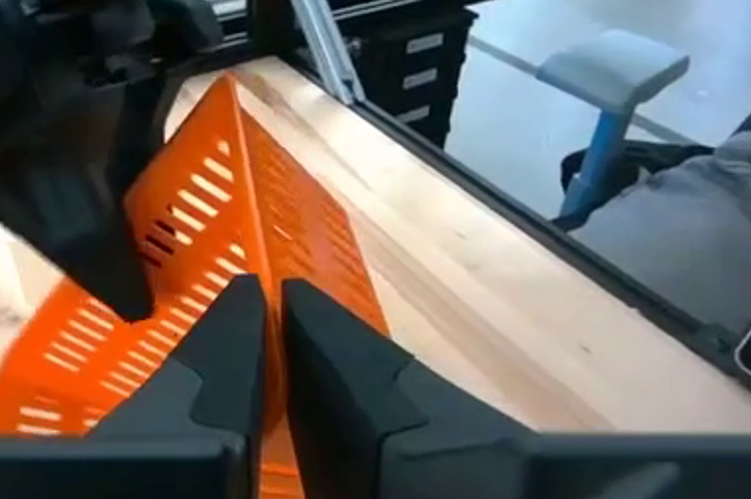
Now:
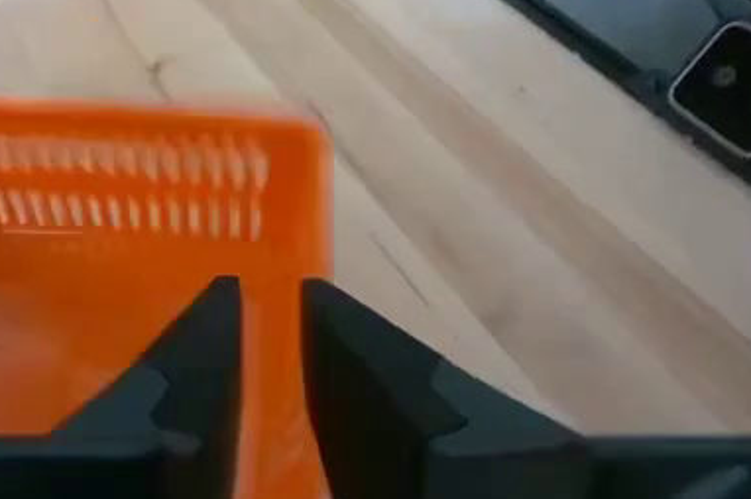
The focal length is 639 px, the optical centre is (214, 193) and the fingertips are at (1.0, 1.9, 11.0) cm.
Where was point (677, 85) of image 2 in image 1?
[741, 349]
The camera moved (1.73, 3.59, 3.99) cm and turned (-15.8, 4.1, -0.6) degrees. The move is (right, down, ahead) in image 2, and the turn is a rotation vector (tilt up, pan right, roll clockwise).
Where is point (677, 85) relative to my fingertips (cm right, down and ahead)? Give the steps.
Match in image 1: (741, 349)
Lens distortion: small
Without the rotation = (741, 349) rotated by (15.8, -4.1, 0.6) degrees = (655, 171)
Shift in y = 171 − 85 = 86 px
Pixels from centre = 171 − 193 = -22 px
Depth = (focal length × move down − pixels from centre × move ahead) / shift = (639 × 3.59 − (-22) × 3.99) / 86 = (2294.01 − (-87.78)) / 86 = 2381.79 / 86 = 27.7 cm
Right of the camera ≈ 20.4 cm
Down from the camera ≈ -4.8 cm
Offset = (right, down, depth) − fingertips = (20.4, -4.8, 27.7) − (1.0, 1.9, 11.0) = (19.4, -6.7, 16.7) cm
Between the fingers? no
